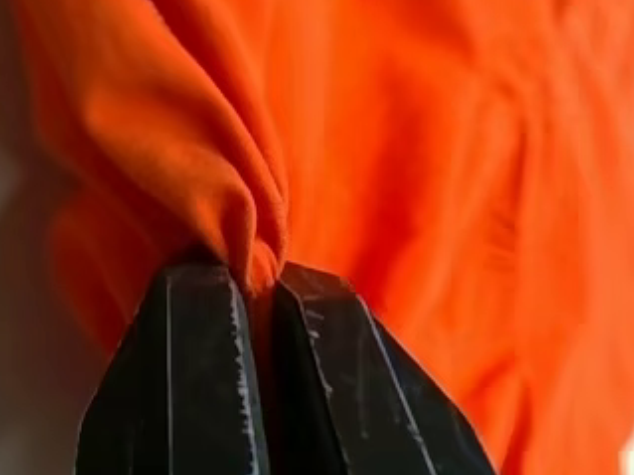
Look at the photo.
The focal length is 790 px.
[request] Find the distance between the spot at [412, 257] and the camera.
[reply] 5.6 inches
[request] Camera-to-spot at [356, 54] range?
[reply] 5.4 inches
[request] the depth at the spot at [307, 370]?
[reply] 2.8 inches
[request] Is the spot at [96, 48] in excess of 6 inches from the lens?
[reply] No
[request] Please determine how far apart the spot at [307, 370] and the spot at [412, 257] are.
[reply] 2.9 inches
[request] what's the real distance the spot at [305, 320] to the spot at [185, 68]
[reply] 1.1 inches
